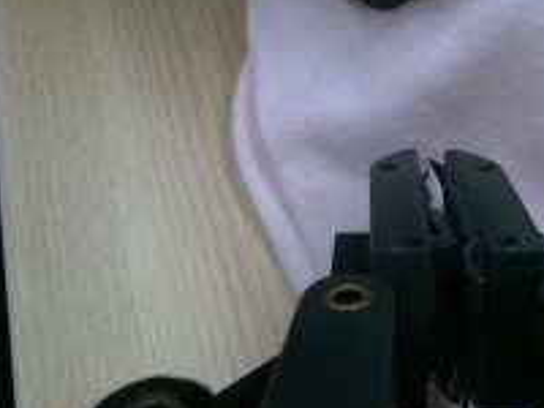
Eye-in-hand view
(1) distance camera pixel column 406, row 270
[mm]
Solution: 67 millimeters
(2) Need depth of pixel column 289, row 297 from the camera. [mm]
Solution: 111 millimeters
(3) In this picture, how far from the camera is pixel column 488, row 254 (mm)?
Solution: 65 millimeters
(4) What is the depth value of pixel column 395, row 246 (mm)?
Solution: 68 millimeters
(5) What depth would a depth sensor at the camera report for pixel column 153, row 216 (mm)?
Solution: 122 millimeters
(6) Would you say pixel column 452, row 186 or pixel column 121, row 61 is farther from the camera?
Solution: pixel column 121, row 61
